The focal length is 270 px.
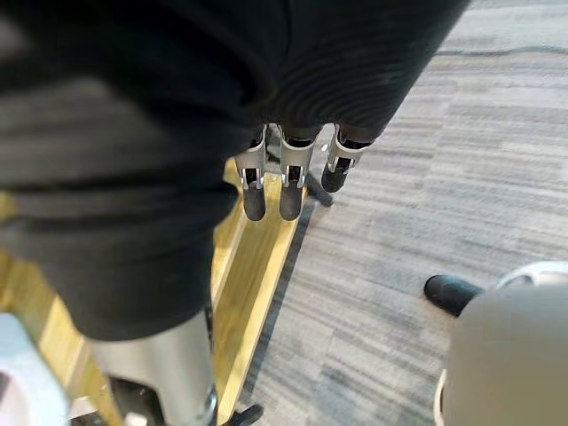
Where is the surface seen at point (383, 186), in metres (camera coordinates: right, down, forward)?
(0.234, -0.081, 0.584)

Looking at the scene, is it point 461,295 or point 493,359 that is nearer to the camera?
point 493,359

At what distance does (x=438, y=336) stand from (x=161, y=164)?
576 millimetres

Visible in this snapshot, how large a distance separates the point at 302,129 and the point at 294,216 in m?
0.08

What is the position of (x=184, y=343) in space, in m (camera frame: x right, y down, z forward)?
(-0.020, 0.026, 0.059)

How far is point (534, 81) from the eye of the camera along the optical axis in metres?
0.49

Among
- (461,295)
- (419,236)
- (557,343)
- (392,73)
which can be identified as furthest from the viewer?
(419,236)

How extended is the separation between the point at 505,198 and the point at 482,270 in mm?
136

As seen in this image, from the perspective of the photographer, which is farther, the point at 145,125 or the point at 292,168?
the point at 292,168

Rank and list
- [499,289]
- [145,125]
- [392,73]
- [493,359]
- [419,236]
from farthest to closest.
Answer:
[419,236]
[499,289]
[493,359]
[392,73]
[145,125]

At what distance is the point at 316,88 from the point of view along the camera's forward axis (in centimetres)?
6.8

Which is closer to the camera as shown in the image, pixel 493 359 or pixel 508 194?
pixel 493 359

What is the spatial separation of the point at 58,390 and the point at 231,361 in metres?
0.34

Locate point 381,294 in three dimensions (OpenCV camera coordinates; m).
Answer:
(0.211, 0.142, 0.540)

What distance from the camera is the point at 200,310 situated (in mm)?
61

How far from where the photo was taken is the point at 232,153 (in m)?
0.06

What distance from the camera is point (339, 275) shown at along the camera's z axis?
1.933 feet

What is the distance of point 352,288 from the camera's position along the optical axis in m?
0.57

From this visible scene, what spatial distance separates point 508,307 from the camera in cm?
14.9

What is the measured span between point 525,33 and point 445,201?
377mm

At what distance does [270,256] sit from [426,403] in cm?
38.6

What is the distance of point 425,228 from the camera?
0.53 m

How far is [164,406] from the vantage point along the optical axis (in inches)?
2.32
